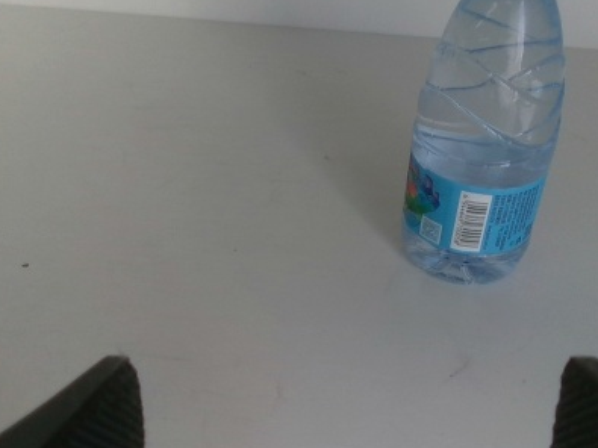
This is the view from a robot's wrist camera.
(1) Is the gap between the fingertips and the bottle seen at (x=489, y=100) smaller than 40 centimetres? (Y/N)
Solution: Y
